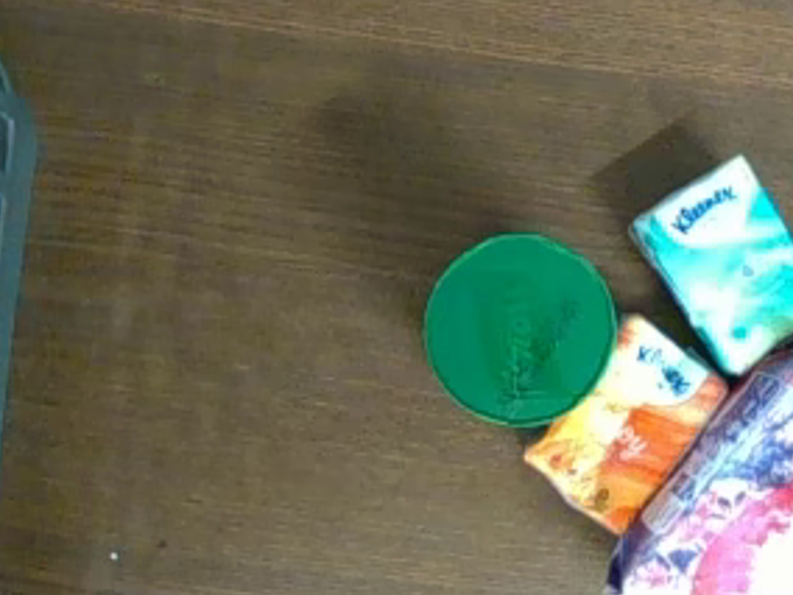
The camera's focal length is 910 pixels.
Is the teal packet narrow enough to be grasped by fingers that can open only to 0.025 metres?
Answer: no
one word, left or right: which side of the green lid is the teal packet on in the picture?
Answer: right
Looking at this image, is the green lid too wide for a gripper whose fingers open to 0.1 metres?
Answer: no
